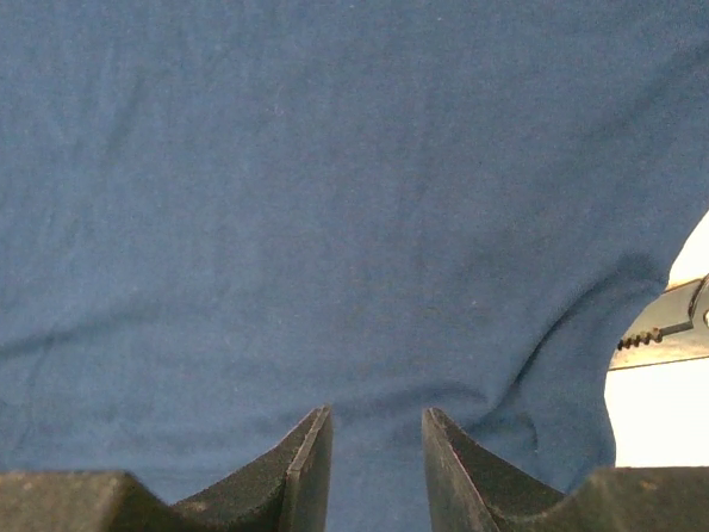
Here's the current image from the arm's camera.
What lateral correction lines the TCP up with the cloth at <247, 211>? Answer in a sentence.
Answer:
For the fingers to line up with the cloth at <247, 211>, the hand should shift 5.8 cm left.
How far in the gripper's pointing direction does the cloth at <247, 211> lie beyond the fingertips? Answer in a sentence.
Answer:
Projected onto the approach axis, the distance from the fingertips to the cloth at <247, 211> comes to 11.3 cm.
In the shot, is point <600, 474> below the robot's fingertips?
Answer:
Yes.
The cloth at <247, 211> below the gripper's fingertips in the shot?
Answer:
No.
